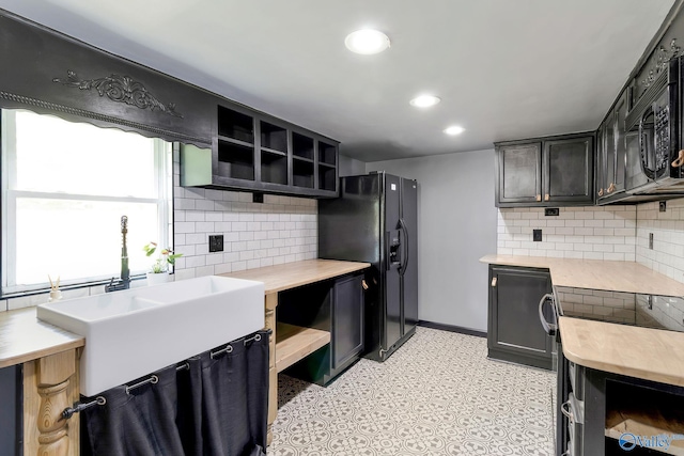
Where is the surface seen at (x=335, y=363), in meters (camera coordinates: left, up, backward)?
(0.06, -1.10, -2.67)

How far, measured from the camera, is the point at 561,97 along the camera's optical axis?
2.13 metres

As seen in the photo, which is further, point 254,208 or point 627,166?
point 254,208

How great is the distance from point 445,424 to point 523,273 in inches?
60.4

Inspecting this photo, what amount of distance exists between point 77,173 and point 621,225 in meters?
4.26

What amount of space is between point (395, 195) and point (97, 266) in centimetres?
247

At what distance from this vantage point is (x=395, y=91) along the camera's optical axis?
2.05m

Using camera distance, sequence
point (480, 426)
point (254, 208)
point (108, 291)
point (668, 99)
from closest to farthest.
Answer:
point (668, 99) → point (108, 291) → point (480, 426) → point (254, 208)

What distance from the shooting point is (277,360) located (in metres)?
2.12

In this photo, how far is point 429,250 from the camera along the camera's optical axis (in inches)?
163

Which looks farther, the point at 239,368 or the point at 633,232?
the point at 633,232

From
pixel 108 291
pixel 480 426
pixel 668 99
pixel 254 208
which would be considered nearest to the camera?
pixel 668 99

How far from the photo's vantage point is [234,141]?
85.2 inches

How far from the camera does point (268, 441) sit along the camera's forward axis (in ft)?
6.52

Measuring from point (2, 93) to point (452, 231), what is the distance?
12.6 feet

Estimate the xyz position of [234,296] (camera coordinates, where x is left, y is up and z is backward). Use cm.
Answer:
(56, -35, -170)

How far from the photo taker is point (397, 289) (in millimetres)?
3354

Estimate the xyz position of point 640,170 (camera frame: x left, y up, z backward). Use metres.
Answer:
(-1.45, 0.28, -1.59)

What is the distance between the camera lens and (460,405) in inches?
93.5

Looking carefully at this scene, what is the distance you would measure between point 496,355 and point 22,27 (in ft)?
12.6

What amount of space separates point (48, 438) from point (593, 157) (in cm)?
394

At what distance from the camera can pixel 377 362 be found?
3.11 metres

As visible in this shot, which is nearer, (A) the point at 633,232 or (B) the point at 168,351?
(B) the point at 168,351
